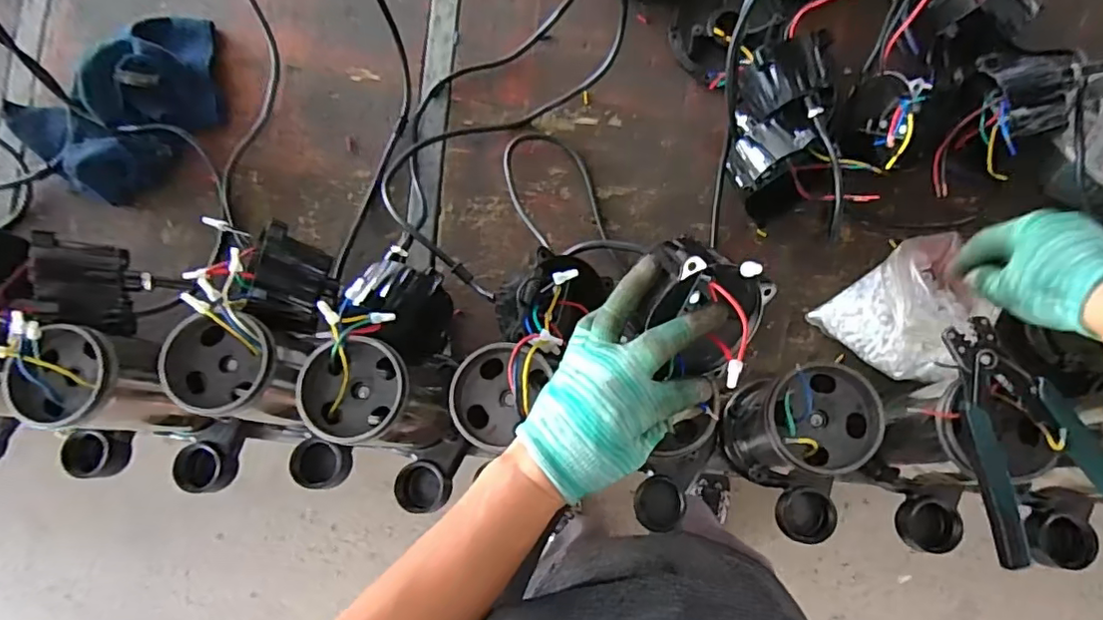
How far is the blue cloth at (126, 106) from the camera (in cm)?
67.9
